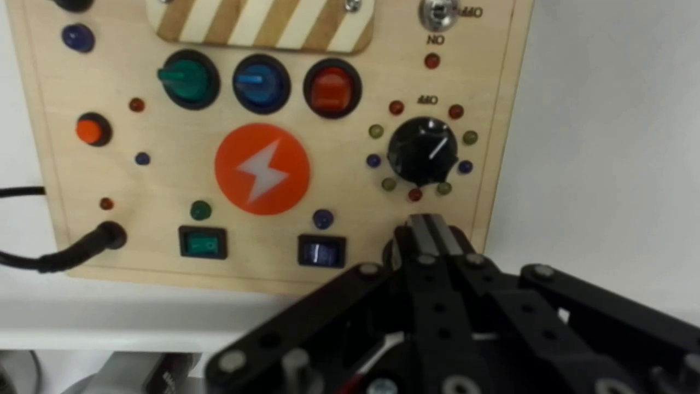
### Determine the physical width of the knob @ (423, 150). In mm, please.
That'd be about 26 mm.

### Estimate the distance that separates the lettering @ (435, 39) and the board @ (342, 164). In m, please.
Looks like 0.058 m.

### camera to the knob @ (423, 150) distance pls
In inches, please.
The camera is 5.9 in from the knob @ (423, 150).

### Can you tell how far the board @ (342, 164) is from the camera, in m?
Depth: 0.162 m.

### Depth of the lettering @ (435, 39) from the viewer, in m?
The depth is 0.144 m.

